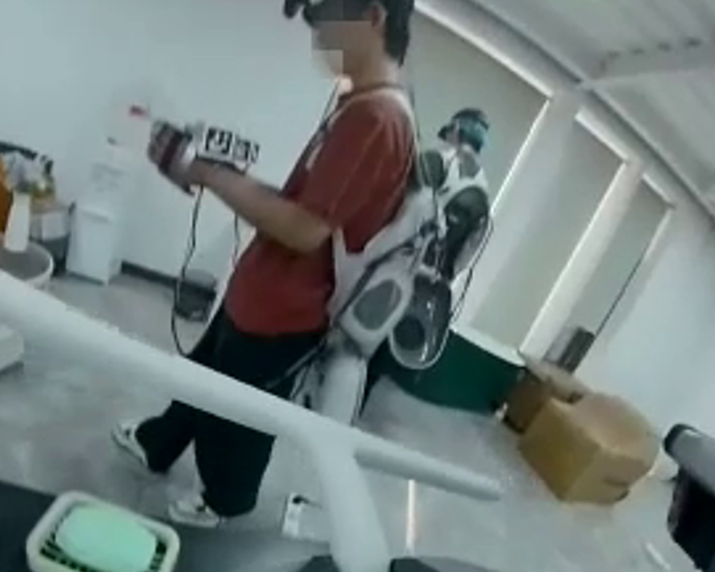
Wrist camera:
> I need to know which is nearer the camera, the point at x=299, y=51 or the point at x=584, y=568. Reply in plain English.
The point at x=584, y=568 is the nearer one.
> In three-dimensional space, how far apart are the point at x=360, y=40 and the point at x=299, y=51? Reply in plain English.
About 2.21 m apart.
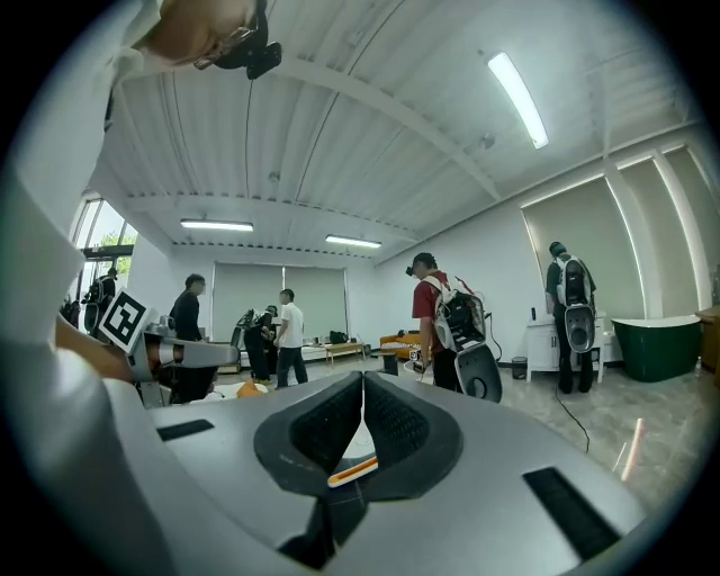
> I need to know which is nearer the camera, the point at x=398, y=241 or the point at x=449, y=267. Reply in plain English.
The point at x=449, y=267 is the nearer one.
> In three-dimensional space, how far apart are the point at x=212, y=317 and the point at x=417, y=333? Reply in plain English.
About 4.98 m apart.
